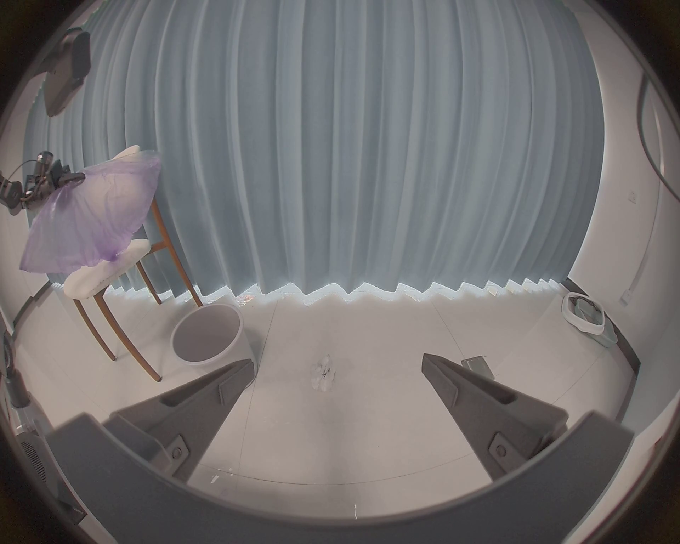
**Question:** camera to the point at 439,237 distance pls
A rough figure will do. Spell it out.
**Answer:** Seventy-three centimetres.

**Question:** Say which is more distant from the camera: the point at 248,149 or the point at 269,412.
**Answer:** The point at 248,149.

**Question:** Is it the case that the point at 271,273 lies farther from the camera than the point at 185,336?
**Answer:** Yes.

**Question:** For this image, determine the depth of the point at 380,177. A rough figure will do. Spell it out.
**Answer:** Sixty-four centimetres.

